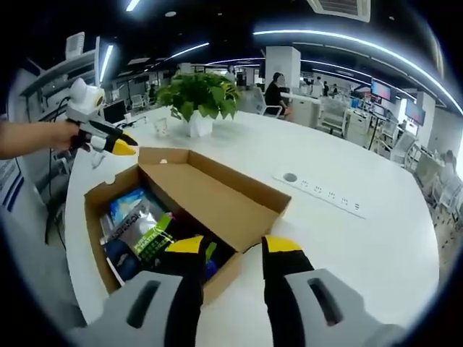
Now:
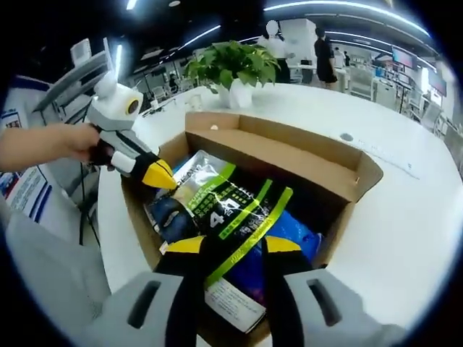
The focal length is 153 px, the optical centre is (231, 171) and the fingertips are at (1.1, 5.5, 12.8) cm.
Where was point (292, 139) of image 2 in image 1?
[228, 180]
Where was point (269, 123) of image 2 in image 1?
[212, 162]
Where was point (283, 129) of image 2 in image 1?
[222, 170]
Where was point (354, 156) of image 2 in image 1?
[281, 201]
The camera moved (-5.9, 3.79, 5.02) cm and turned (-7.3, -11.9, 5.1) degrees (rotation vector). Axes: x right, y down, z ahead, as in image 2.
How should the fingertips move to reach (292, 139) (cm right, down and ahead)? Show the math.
In image 1: (228, 180)
Lens distortion: too large to triangulate
Estimated depth ≈ 28.4 cm
Right of the camera ≈ 12.1 cm
Down from the camera ≈ -6.3 cm
From the fingertips = (right, down, depth) - fingertips = (12.1, -6.3, 28.4) - (1.1, 5.5, 12.8) = (11.0, -11.8, 15.6) cm
Would the fingertips close on that exact spot? no
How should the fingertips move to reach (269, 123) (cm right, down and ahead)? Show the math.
In image 1: (212, 162)
Lens distortion: too large to triangulate
Estimated depth ≈ 31.2 cm
Right of the camera ≈ 8.1 cm
Down from the camera ≈ -10.4 cm
From the fingertips = (right, down, depth) - fingertips = (8.1, -10.4, 31.2) - (1.1, 5.5, 12.8) = (7.0, -15.9, 18.4) cm
Would the fingertips close on that exact spot? no
